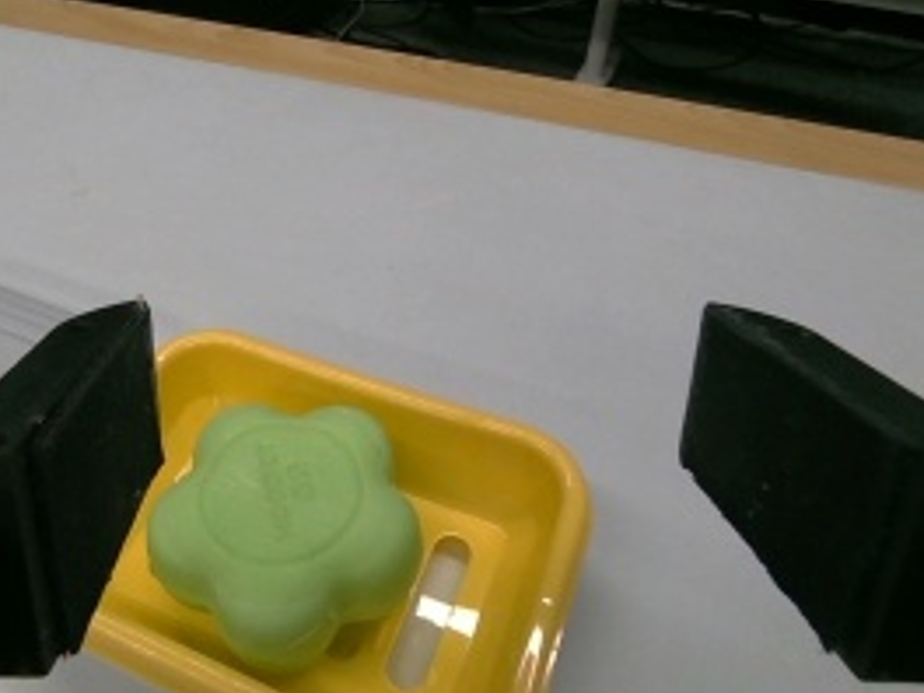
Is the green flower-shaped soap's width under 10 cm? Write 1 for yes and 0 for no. 1
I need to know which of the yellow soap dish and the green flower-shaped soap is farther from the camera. The yellow soap dish.
